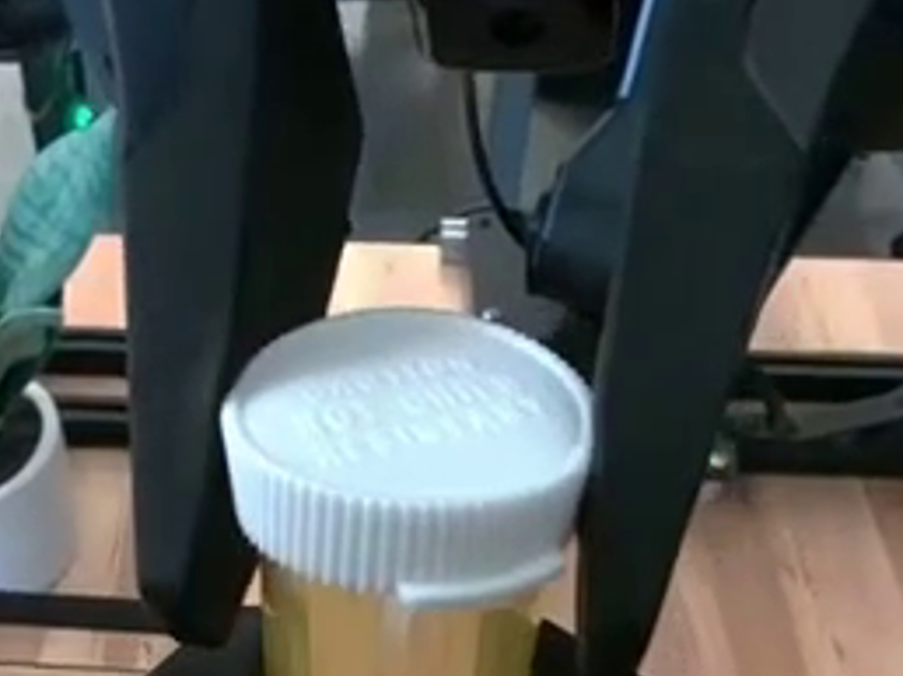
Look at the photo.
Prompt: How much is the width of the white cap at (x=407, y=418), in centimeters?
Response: 2.7 cm

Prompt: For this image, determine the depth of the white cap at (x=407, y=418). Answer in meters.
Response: 0.086 m

